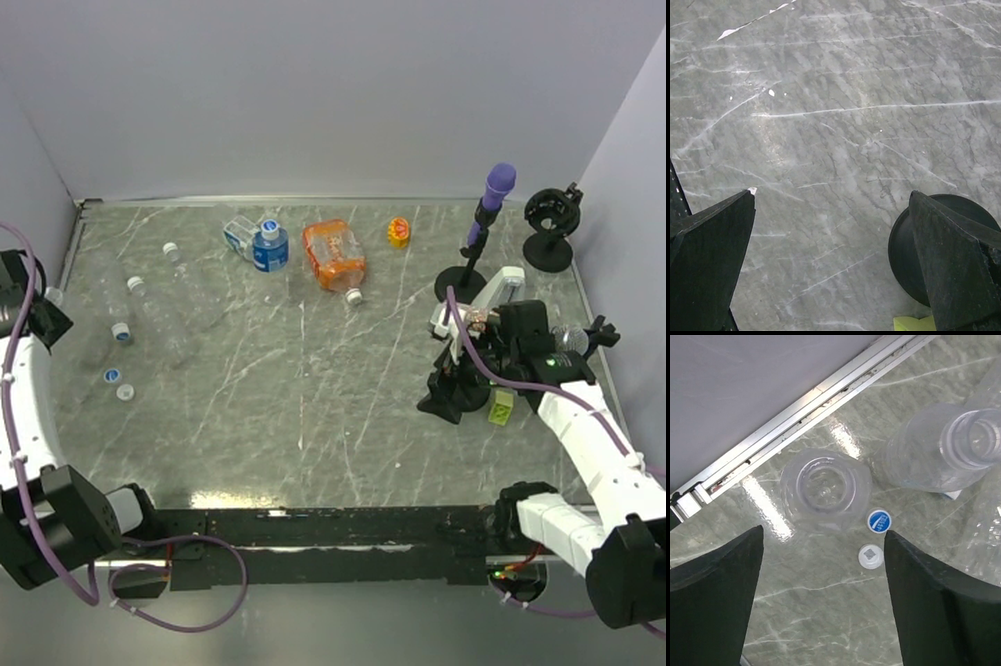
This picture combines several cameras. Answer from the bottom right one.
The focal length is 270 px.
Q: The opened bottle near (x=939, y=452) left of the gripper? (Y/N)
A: N
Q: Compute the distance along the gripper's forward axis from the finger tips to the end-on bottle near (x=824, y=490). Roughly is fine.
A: 142 mm
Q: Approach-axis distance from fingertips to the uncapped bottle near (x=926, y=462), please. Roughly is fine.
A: 44 mm
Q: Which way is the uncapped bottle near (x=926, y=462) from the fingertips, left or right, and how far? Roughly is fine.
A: 61 mm to the right
